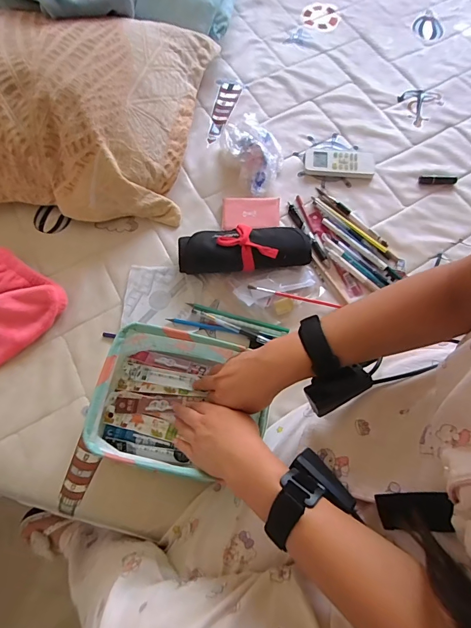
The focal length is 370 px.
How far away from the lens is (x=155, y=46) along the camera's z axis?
65.7cm

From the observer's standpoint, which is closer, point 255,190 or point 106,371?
point 106,371

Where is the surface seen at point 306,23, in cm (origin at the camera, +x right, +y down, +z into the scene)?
(16.4, -67.2, 86.4)

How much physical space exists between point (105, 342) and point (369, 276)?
44.4 centimetres

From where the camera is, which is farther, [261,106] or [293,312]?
[261,106]

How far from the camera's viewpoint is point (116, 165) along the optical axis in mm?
592

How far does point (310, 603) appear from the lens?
0.349m

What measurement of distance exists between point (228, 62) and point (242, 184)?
1.084ft

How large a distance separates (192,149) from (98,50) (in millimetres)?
211

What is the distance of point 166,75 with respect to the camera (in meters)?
0.660

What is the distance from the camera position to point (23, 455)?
521 mm

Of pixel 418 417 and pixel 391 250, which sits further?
pixel 391 250

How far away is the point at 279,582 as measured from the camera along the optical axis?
0.367 m

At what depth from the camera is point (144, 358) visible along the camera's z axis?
1.834 feet

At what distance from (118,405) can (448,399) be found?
410 millimetres

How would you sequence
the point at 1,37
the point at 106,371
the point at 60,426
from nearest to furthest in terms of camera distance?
1. the point at 106,371
2. the point at 60,426
3. the point at 1,37

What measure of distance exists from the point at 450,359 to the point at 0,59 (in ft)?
2.443

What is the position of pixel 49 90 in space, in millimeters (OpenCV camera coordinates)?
(-283, -342, 571)

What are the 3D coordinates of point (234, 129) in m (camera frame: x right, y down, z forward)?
(-0.001, -0.334, 0.676)

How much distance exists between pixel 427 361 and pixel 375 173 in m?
0.414

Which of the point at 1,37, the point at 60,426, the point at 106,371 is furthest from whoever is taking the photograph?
the point at 1,37

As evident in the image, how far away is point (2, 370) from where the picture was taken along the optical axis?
568mm

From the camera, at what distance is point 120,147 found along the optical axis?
1.951 ft
